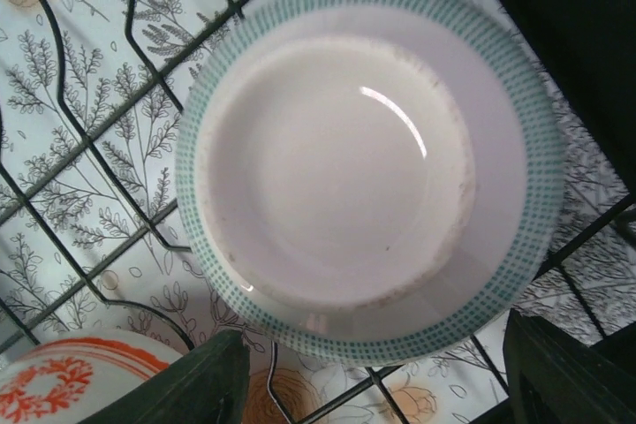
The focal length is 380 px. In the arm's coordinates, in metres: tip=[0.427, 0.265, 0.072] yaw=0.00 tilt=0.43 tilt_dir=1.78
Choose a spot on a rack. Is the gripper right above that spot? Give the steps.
Rack: at (87, 137)
Going straight down, the gripper lands at: (374, 350)
Error right in the picture ~ -0.133 m
Error up in the picture ~ 0.069 m
Picture right, in the arm's axes = (cos(yaw), sin(yaw)) = (cos(0.00), sin(0.00)) = (1.000, 0.000)
Picture up, in the arm's axes = (-sin(yaw), cos(yaw)) = (0.000, 1.000)
Move = error right * picture right + error up * picture up = -0.133 * (1.000, 0.000) + 0.069 * (0.000, 1.000) = (-0.133, 0.069) m
Target = tip + move = (0.427, 0.265) + (-0.133, 0.069) = (0.294, 0.334) m
Distance to move = sqrt((-0.133)**2 + 0.069**2) = 0.150 m
Lined up (within 0.02 m)? 0.150 >= 0.02, so no
